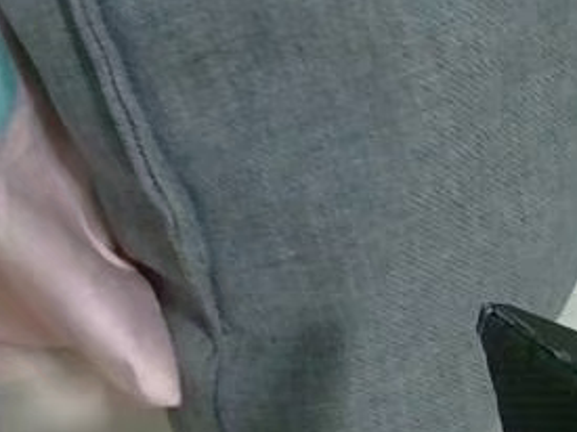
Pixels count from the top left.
the depth at the spot at (513, 160)? Answer in a sentence.

Its depth is about 19 centimeters.

In this photo, does the spot at (196, 298) lie less than 40 centimeters from the point the shot was taken from?

Yes

Tell me the distance from the viewpoint to the spot at (508, 198). Answer in a sentence.

The depth is 19 centimeters.

What distance is the spot at (24, 374) from the camera at? Answer in a sentence.

It's roughly 28 centimeters from the lens.

What's the depth of the spot at (397, 246) in this frame? Tell me briefly.

Looks like 17 centimeters.

Less than 10 centimeters between the lens and the spot at (422, 305)?

No

